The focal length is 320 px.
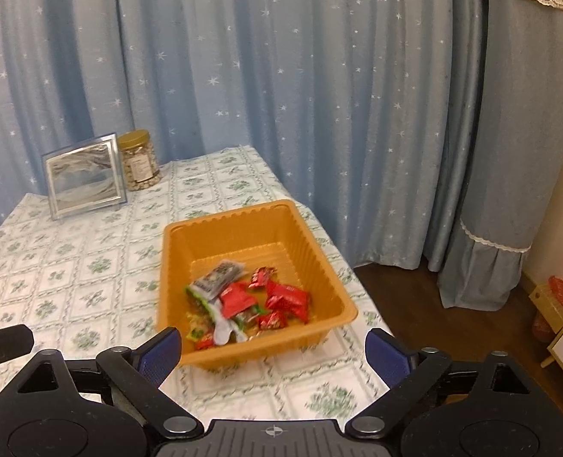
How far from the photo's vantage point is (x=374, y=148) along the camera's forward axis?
47.17 inches

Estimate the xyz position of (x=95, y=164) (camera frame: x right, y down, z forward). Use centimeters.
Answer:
(-43.6, -16.1, 66.2)

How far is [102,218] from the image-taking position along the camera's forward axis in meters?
0.658

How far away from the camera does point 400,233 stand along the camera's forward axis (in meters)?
1.435

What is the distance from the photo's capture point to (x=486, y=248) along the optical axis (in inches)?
43.96

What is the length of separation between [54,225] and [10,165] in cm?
38.0

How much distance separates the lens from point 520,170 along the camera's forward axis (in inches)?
35.51

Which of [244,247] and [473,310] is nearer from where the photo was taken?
[244,247]

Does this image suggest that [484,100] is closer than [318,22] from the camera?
No

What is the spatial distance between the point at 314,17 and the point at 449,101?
2.059 feet

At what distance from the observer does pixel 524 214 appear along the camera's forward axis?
979 mm

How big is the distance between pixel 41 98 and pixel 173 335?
3.253 ft

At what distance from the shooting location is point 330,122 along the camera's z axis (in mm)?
1009

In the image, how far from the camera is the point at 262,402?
30.6 cm

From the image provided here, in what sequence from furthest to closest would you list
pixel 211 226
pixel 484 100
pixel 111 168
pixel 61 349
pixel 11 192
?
pixel 484 100 > pixel 11 192 > pixel 111 168 > pixel 211 226 > pixel 61 349

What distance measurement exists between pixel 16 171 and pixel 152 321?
82.8 centimetres

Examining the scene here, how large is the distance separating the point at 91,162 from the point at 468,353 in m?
1.490

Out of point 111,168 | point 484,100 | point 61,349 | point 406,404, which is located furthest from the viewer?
point 484,100

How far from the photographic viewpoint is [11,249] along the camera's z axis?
587 millimetres

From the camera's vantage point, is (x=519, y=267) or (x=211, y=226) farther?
(x=519, y=267)

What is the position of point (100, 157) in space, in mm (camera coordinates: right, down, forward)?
(-422, -176, 660)

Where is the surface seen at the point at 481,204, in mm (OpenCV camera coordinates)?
(772, -106, 1070)

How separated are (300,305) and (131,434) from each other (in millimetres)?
350
